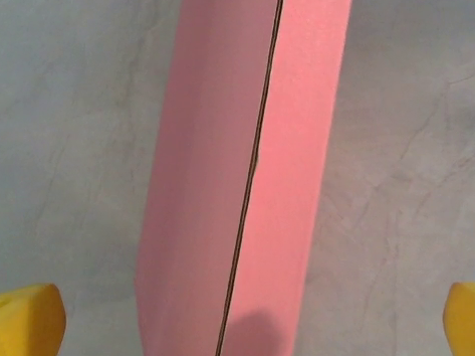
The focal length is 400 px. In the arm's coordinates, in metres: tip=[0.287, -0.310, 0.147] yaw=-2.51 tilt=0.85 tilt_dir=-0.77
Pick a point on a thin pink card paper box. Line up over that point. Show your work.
Thin pink card paper box: pixel (292, 32)
Spot straight below the gripper: (253, 306)
Gap right in the picture ≈ 0.015 m
Gap up in the picture ≈ 0.059 m
Picture right, in the arm's axes = (cos(yaw), sin(yaw)) = (cos(-2.51), sin(-2.51)) = (-0.807, -0.590)
Picture up, in the arm's axes = (-sin(yaw), cos(yaw)) = (0.590, -0.807)
Move = gap right × picture right + gap up × picture up = 0.015 × (-0.807, -0.590) + 0.059 × (0.590, -0.807) = (0.023, -0.056) m
Target = tip + move = (0.287, -0.310) + (0.023, -0.056) = (0.310, -0.366) m
Length of the move = √(0.023² + (-0.056)²) = 0.061 m
Lined up to begin with (within 0.02 m)? 0.061 ≥ 0.02, so no
